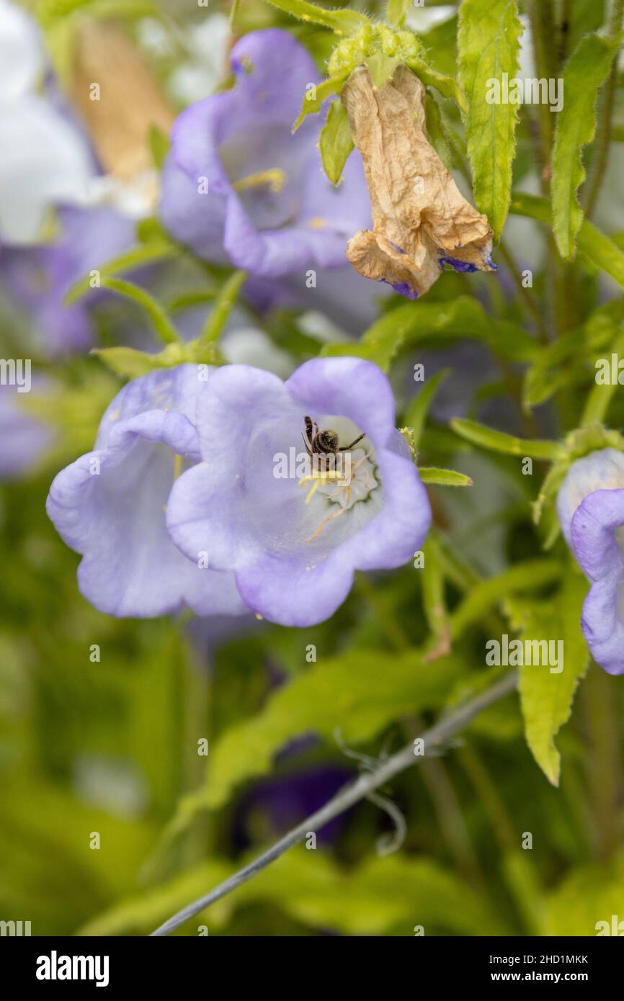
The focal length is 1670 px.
Estimate how far from the lens the bee at column 325, row 441 is.
About 32.6 cm

distance the bee at column 325, row 441 and the thin wire at column 349, row 797
About 7.2 cm

Roughly how far is the surface at column 184, row 236 from the pale lavender flower at column 285, row 515 in the actual scene?
About 8.5 cm

